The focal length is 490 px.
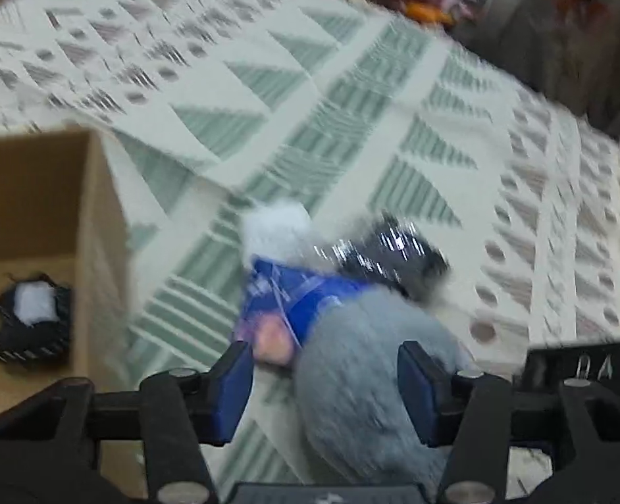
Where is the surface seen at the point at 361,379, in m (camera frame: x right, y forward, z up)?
(0.020, 0.188, -0.050)

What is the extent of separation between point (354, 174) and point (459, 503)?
0.320 m

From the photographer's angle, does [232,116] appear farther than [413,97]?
No

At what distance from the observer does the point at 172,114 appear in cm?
38.1

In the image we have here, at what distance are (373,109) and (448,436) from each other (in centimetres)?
37.9

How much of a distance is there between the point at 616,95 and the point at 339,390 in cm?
91.1

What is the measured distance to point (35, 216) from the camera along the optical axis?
0.806ft

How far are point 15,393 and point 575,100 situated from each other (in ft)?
3.137

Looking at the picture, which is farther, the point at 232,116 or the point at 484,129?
the point at 484,129

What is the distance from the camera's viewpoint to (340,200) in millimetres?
342

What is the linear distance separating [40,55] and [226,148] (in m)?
0.225

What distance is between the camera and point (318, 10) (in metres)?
0.540

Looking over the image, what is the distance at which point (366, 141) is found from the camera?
0.401 metres

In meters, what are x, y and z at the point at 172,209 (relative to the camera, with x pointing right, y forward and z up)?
(-0.092, 0.317, 0.028)

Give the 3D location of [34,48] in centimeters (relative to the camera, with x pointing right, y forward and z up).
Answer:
(-27.3, 39.7, 19.7)

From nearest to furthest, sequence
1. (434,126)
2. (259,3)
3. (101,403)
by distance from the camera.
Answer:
(101,403) < (434,126) < (259,3)

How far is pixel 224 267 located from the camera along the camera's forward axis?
297mm

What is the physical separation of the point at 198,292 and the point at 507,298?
0.214m

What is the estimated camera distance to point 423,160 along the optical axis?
39.6 centimetres

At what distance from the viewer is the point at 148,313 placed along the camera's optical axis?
267 mm

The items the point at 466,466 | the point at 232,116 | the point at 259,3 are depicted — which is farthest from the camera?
the point at 259,3

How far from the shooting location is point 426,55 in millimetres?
537

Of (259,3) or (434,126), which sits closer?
(434,126)
